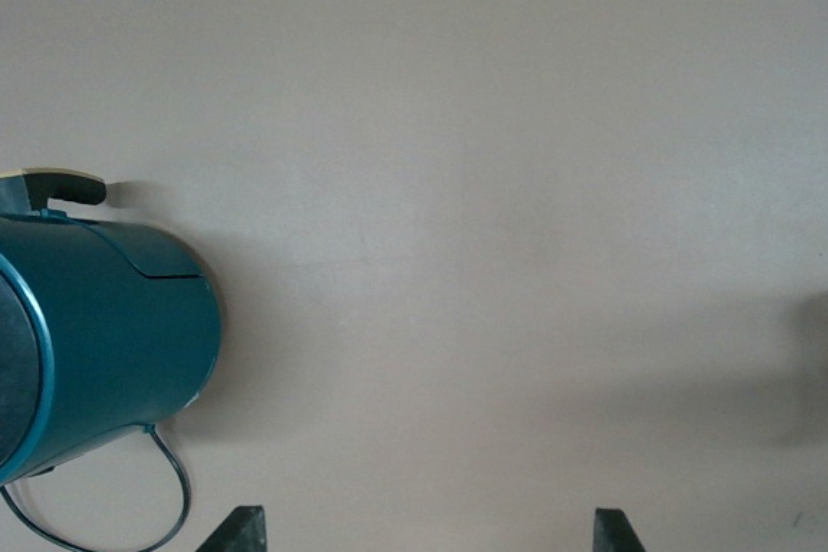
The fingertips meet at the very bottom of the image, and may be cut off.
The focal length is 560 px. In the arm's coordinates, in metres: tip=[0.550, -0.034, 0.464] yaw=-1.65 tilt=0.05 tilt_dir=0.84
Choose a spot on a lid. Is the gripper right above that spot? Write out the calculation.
Lid: at (20, 364)
Where the gripper would land: (472, 365)
Error right in the picture ≈ -0.306 m
Error up in the picture ≈ 0.034 m
Picture right, in the arm's axes = (cos(yaw), sin(yaw)) = (cos(-1.65), sin(-1.65)) = (-0.079, -0.997)
Picture up, in the arm's axes = (-sin(yaw), cos(yaw)) = (0.997, -0.079)
Move = error right * picture right + error up * picture up = -0.306 * (-0.079, -0.997) + 0.034 * (0.997, -0.079) = (0.058, 0.302) m
Target = tip + move = (0.550, -0.034) + (0.058, 0.302) = (0.608, 0.268) m
Distance to move = sqrt(0.058^2 + 0.302^2) = 0.308 m
Lined up (within 0.02 m)? 0.308 >= 0.02, so no
